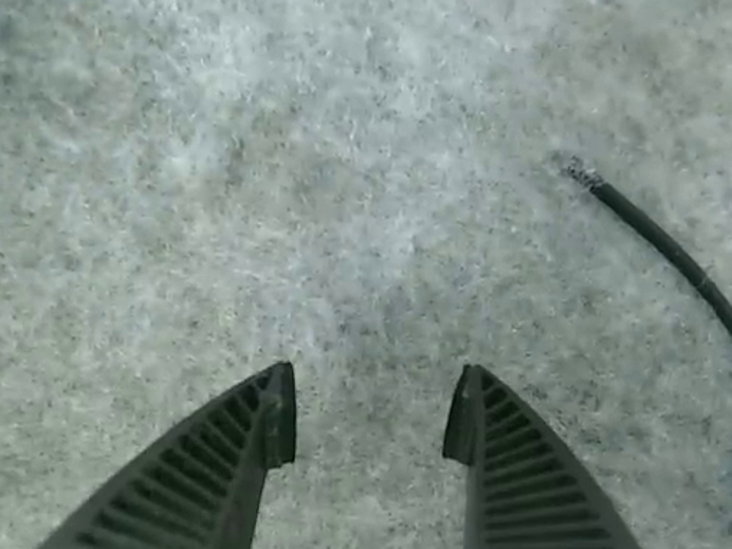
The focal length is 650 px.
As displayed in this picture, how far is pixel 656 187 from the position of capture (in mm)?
183

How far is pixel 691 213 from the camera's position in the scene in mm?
184

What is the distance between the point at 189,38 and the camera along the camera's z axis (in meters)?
0.162

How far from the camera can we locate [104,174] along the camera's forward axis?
15.7cm

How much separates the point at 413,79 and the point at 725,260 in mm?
99

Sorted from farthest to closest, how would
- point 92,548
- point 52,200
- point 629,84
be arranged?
1. point 629,84
2. point 52,200
3. point 92,548

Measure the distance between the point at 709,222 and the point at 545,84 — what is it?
0.059m

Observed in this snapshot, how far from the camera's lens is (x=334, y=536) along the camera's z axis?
16.3cm

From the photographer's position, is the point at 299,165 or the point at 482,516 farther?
the point at 299,165

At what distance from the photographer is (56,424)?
152 mm

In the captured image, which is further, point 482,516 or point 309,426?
point 309,426

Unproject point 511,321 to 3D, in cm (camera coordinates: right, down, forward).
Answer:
(3.8, 1.2, 17.4)

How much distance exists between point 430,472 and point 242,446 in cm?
7.3

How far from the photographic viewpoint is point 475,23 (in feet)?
0.578

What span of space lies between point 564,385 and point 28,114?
0.498 feet

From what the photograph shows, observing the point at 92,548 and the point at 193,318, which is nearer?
the point at 92,548

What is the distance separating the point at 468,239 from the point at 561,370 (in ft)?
0.140

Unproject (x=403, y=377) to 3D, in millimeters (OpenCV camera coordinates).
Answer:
(10, 26, 168)

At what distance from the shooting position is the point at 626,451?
178mm

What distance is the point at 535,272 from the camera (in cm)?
17.6

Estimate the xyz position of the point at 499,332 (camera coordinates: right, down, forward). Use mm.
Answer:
(35, 15, 173)

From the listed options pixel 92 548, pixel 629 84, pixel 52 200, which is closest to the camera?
pixel 92 548

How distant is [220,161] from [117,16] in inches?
1.73
